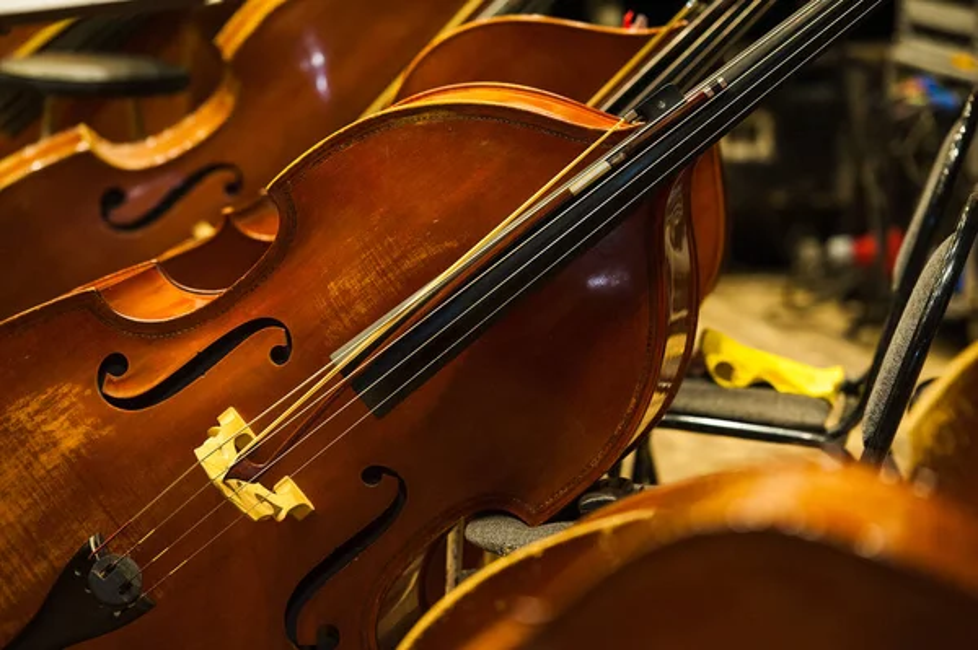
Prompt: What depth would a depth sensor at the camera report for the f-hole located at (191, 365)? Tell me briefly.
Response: 6.7 feet from the camera.

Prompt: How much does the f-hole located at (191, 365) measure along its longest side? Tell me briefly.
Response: Estimated 0.7 feet.

